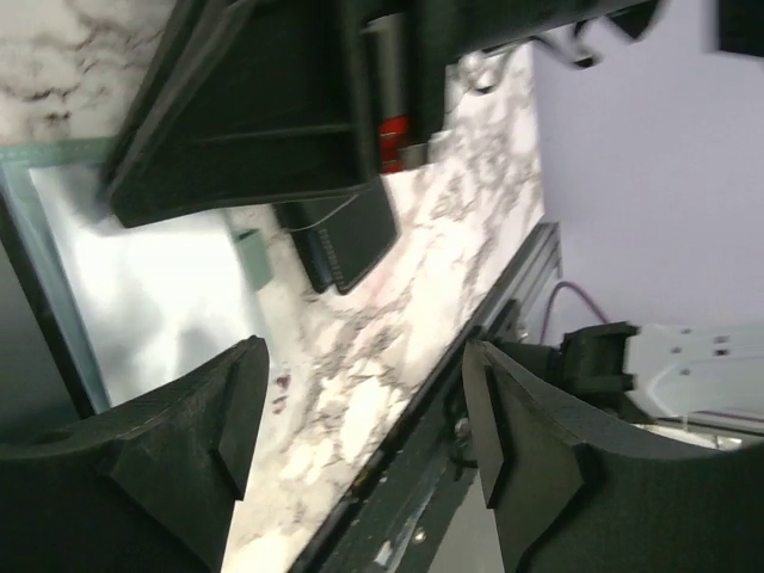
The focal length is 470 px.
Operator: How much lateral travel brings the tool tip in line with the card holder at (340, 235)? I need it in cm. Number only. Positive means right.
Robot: -1.5
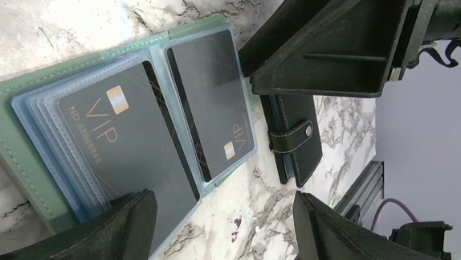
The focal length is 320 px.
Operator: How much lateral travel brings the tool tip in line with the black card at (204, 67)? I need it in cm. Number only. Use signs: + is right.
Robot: -1.3
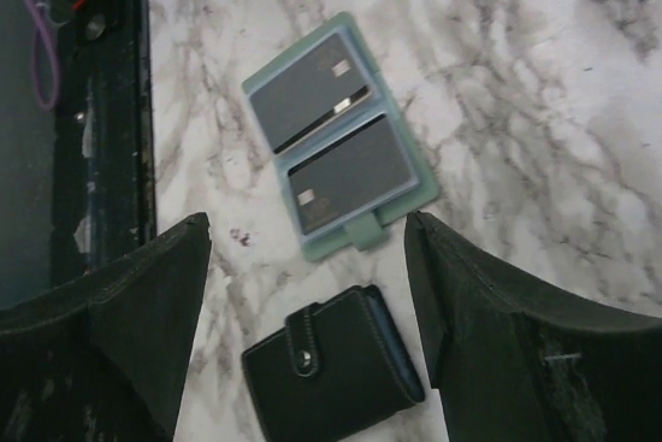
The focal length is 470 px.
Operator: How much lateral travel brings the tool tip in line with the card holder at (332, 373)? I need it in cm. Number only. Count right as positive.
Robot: 0.9
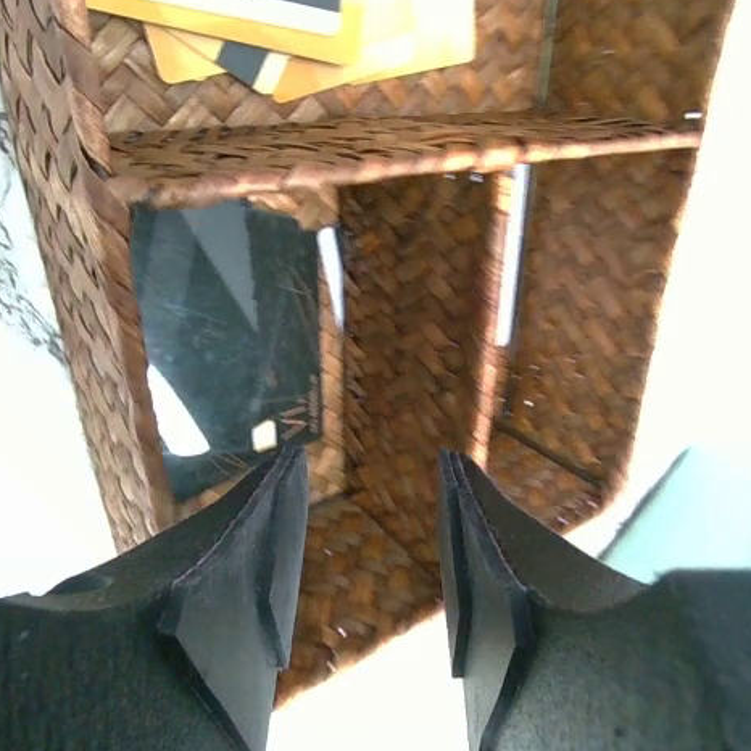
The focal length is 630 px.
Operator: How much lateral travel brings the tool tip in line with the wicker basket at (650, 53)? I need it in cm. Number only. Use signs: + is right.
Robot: 9.2
